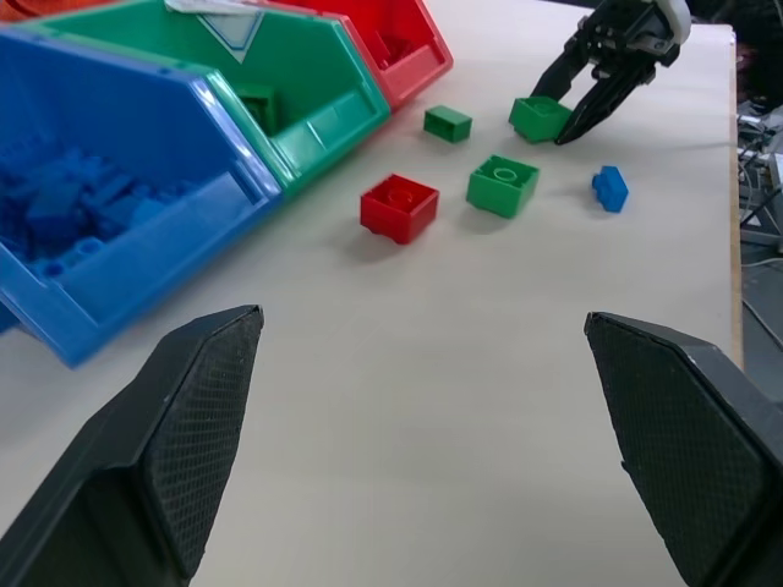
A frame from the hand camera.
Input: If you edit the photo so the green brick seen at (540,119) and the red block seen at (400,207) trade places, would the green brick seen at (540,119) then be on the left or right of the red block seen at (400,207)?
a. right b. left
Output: b. left
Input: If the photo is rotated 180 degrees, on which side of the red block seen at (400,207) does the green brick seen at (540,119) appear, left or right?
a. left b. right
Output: a. left
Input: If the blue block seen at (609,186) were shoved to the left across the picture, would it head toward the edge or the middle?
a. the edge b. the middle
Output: b. the middle
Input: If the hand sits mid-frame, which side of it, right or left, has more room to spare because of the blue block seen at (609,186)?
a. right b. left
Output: b. left
